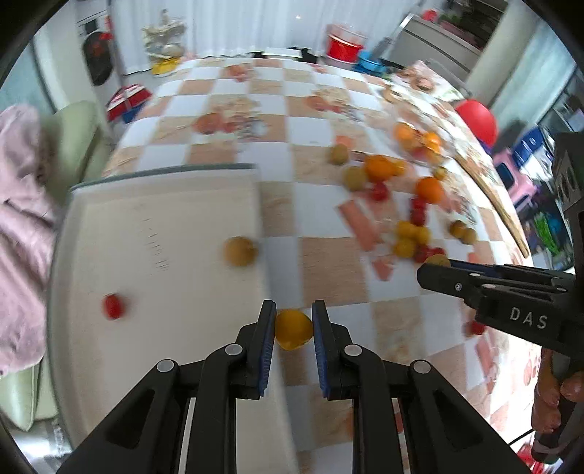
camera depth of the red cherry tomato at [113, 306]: 0.134 m.
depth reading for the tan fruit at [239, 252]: 0.170 m.
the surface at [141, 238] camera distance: 0.175 m.
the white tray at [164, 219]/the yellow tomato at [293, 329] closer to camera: The yellow tomato.
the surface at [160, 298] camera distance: 0.160 m.
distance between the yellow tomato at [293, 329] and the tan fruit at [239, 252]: 0.084 m.
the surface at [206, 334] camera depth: 0.159 m.
